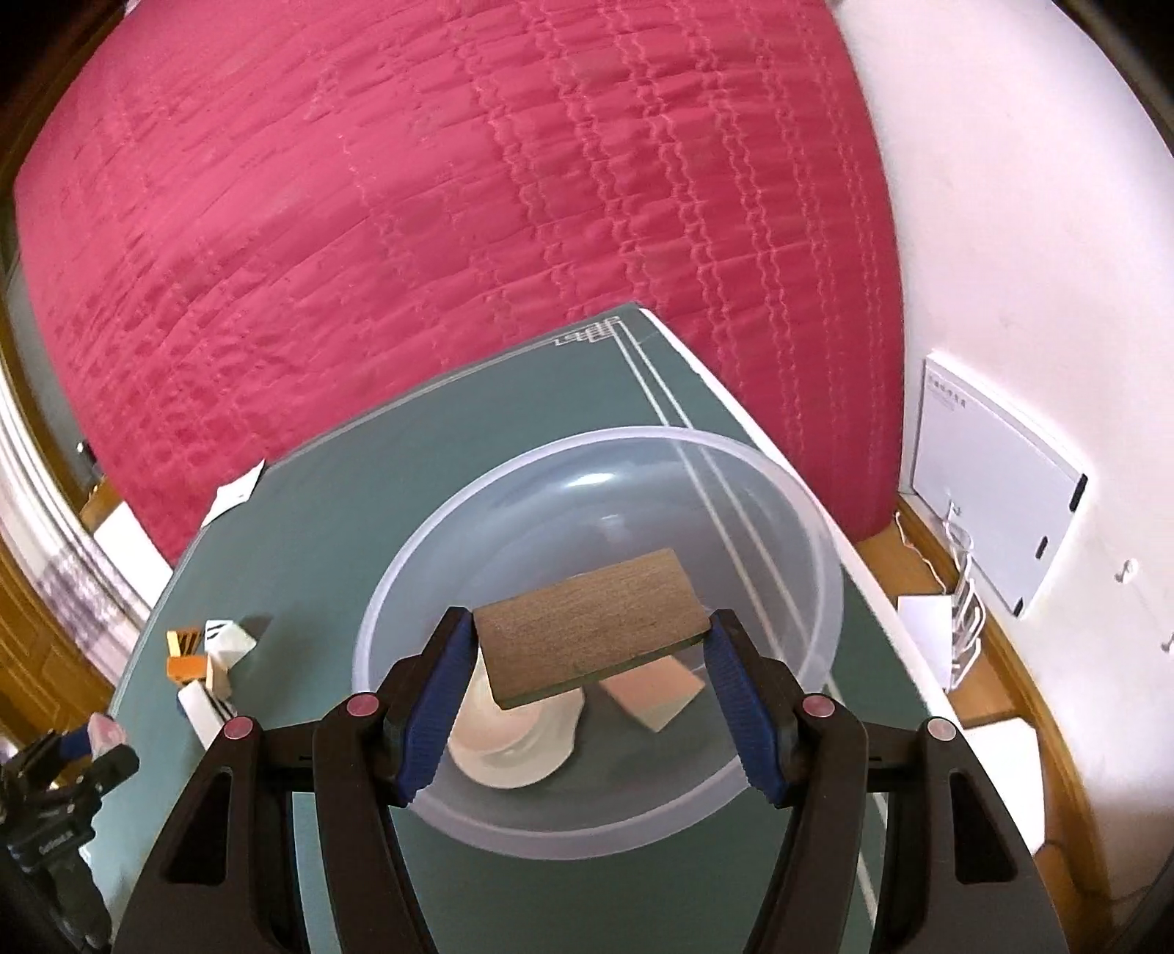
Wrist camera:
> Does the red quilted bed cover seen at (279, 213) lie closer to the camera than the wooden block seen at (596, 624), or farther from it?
Farther
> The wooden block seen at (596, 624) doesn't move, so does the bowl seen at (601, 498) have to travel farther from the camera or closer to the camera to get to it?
Closer
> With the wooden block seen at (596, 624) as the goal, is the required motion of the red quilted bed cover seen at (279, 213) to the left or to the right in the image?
Right
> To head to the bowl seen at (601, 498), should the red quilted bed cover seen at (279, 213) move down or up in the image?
Down
